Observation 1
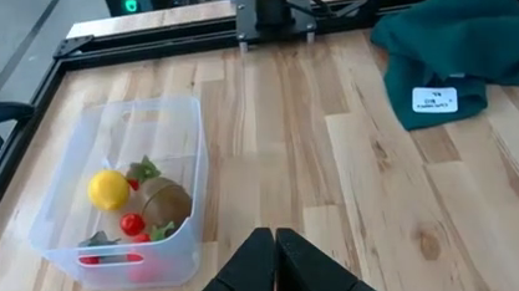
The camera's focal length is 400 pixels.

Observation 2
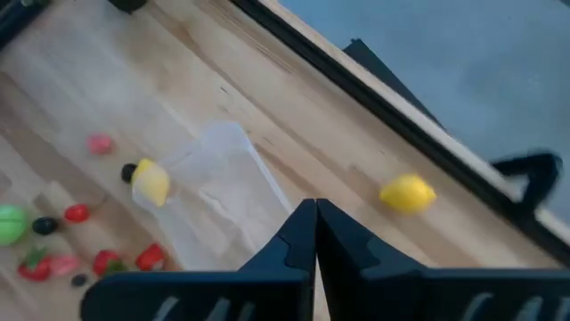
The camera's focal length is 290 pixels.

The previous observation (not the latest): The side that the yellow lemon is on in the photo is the left.
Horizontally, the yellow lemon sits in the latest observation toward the right.
